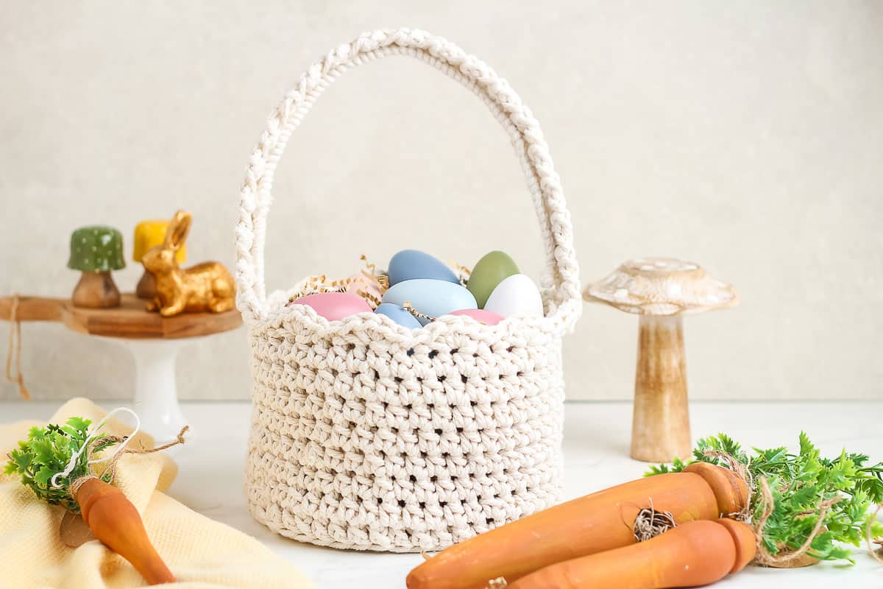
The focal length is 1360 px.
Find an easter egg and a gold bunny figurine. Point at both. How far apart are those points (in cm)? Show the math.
Easter egg: at (430, 297), depth: about 85.9 cm
Gold bunny figurine: at (187, 280), depth: about 101.7 cm
Gap across the image: about 18.4 cm
Depth gap = 101.7 - 85.9 = 15.8 cm
Total distance = sqrt(gap across the image^2 + depth gap^2) = sqrt(18.4^2 + 15.8^2) = 24.3 cm
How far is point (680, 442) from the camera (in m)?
0.99
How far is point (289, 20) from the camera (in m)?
1.15
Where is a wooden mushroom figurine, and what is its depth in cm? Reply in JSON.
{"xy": [661, 344], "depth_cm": 98.8}
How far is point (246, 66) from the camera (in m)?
1.15
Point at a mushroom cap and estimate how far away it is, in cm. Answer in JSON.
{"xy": [661, 288], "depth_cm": 96.8}
